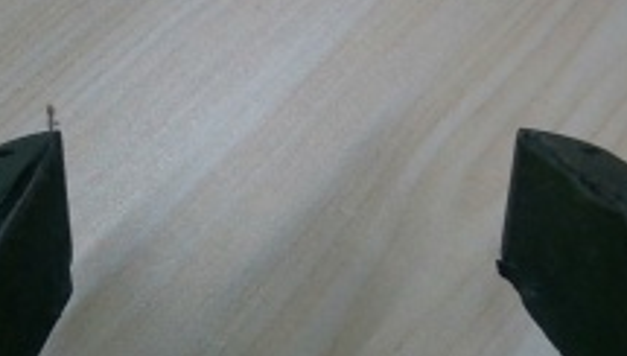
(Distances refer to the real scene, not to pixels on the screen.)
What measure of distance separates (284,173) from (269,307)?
0.027 metres

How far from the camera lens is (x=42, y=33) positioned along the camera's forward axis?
0.132 m

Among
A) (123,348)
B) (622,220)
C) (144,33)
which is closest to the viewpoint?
(622,220)

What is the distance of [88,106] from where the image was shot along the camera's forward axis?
12.8 cm

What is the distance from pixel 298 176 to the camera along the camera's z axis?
0.436ft

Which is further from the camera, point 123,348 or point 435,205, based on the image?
point 435,205

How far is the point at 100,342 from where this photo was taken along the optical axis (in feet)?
0.376

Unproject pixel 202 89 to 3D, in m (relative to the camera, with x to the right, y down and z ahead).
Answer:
(-0.024, -0.019, 0.135)

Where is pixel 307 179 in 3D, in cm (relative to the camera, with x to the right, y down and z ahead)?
(-0.2, 0.0, 13.3)

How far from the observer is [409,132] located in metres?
0.141

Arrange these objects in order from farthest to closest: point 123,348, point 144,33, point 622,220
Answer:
point 144,33
point 123,348
point 622,220

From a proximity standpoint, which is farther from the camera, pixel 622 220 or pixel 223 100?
pixel 223 100

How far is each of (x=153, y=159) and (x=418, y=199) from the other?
56 mm

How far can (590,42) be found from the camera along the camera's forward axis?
0.159 m

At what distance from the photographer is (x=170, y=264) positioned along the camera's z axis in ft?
0.399

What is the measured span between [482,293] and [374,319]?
0.023 metres

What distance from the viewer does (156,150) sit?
12.8 centimetres

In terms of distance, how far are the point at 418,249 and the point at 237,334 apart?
0.132 ft

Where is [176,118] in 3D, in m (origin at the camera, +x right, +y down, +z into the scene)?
(-0.029, -0.013, 0.132)

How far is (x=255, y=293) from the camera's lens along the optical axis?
0.123 metres

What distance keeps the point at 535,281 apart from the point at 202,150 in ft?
0.225

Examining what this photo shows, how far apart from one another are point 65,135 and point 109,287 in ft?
0.107

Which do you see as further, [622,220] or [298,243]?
[298,243]
